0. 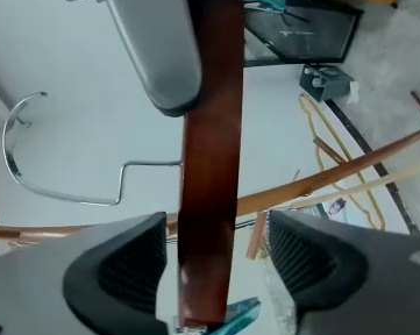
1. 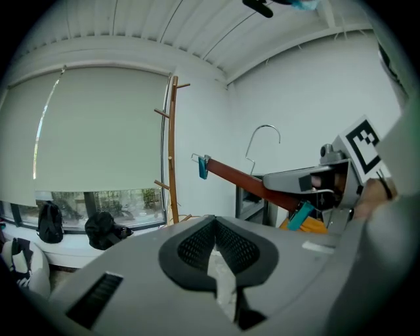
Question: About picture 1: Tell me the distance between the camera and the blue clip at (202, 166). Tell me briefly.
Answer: Roughly 23.0 cm from the viewpoint.

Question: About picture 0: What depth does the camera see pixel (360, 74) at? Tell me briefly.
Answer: It's about 83.9 cm away.

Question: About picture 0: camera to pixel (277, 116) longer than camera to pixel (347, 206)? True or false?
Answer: True

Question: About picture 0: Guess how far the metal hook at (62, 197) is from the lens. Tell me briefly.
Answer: Approximately 89.4 cm.

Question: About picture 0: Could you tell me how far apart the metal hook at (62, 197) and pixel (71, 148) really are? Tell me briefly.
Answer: About 36.1 cm.

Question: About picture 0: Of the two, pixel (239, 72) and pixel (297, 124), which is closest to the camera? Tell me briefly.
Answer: That would be pixel (239, 72).

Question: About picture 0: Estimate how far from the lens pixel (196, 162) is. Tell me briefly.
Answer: The camera is 10.2 cm from pixel (196, 162).

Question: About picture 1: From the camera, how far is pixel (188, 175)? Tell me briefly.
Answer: Its depth is about 114.9 cm.

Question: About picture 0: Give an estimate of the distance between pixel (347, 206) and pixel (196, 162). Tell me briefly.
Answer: I get 111.3 cm.

